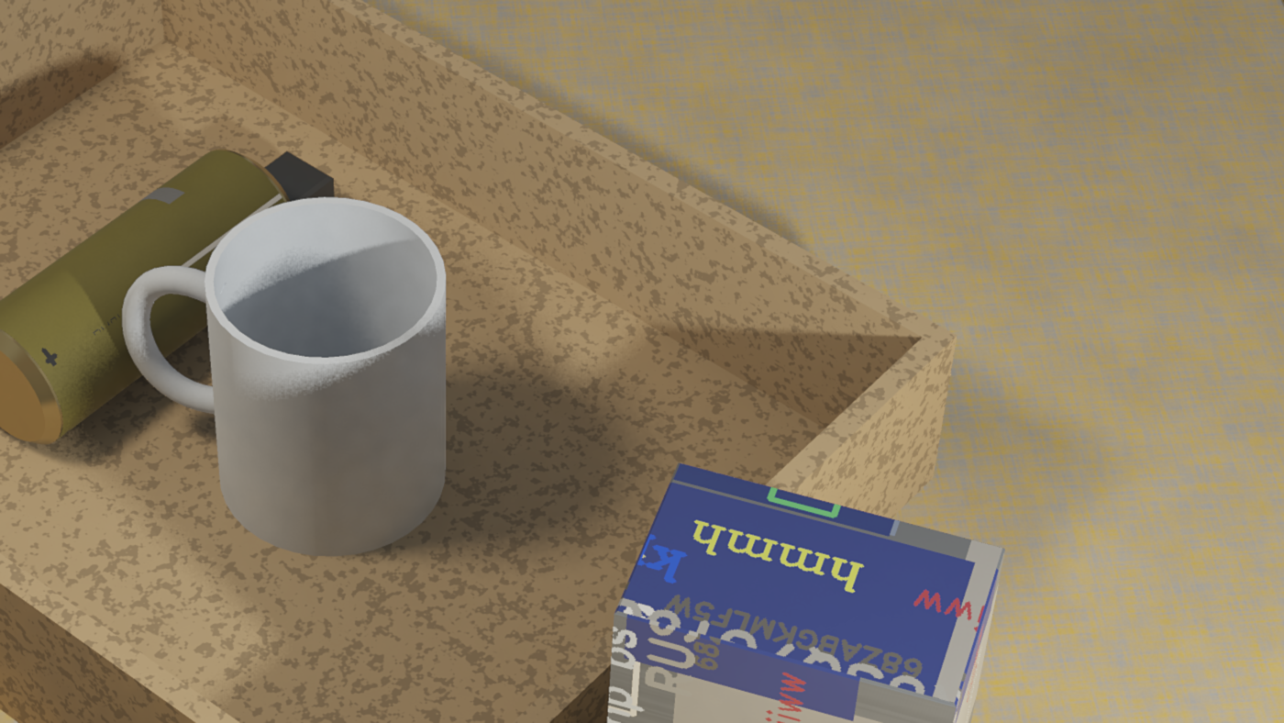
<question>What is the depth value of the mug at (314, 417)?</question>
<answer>105.7 centimeters.</answer>
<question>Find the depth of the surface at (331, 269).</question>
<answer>111.7 centimeters.</answer>
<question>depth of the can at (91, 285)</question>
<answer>112.5 centimeters.</answer>
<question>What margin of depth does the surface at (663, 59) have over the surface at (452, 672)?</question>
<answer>24.3 centimeters.</answer>
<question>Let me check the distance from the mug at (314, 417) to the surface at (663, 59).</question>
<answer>32.3 centimeters.</answer>
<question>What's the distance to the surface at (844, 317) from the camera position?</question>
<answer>112.0 centimeters.</answer>
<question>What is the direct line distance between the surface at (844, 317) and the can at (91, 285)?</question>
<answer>27.5 centimeters.</answer>
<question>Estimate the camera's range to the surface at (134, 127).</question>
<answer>126.6 centimeters.</answer>
